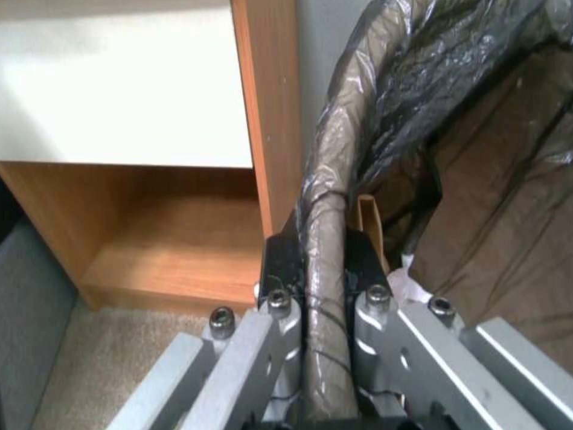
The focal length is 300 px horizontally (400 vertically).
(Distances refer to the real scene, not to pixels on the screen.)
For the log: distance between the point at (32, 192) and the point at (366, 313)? 55.3cm
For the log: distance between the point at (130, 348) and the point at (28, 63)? 43.0cm
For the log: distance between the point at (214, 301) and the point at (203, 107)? 34.2cm
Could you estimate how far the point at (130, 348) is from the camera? 57.1cm
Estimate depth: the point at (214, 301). 53.8cm
